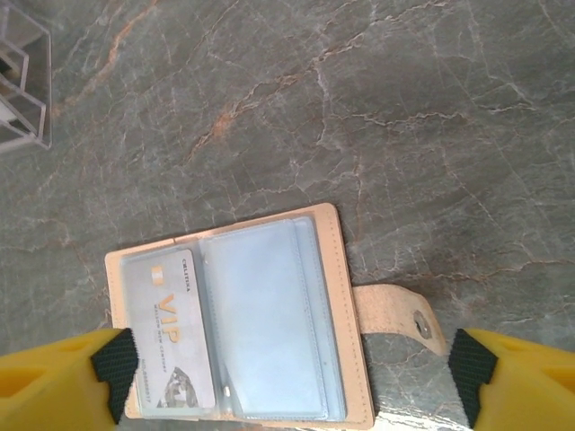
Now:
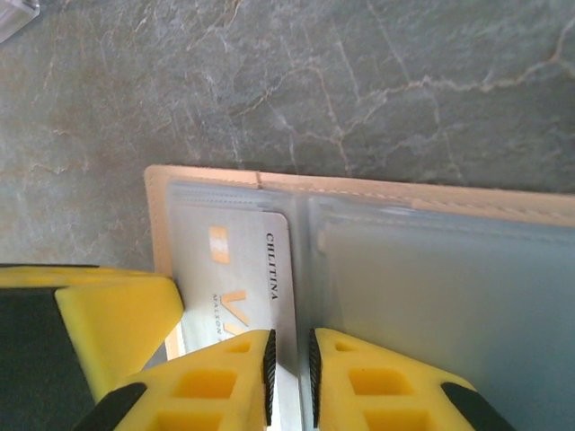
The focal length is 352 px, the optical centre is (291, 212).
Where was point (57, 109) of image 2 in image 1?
[47, 205]
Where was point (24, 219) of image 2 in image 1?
out of view
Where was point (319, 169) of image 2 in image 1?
[225, 225]
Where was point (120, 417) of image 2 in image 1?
on the gripper
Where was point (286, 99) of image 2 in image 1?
[211, 196]
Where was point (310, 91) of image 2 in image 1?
[221, 193]
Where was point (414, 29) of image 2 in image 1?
[257, 173]
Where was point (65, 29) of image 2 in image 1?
[71, 158]
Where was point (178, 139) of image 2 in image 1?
[149, 218]
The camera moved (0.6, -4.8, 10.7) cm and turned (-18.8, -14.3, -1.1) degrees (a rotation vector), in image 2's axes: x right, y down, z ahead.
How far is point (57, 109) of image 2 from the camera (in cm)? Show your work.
In image 1: (47, 205)
Lens distortion: small
Without the rotation = (47, 205) rotated by (18.8, 14.3, 1.1) degrees = (151, 89)
Shift in x = 151 - 57 = 94 px
Pixels from centre = 151 - 291 = -140 px
Depth = (focal length * move right - pixels from centre * move ahead) / shift = (352 * 0.6 - (-140) * 10.7) / 94 = (211.2 - (-1498)) / 94 = 1709.2 / 94 = 18.2 cm
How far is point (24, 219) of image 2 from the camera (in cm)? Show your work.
In image 1: out of view, so can't triangulate
Depth by eye: about 28.3 cm
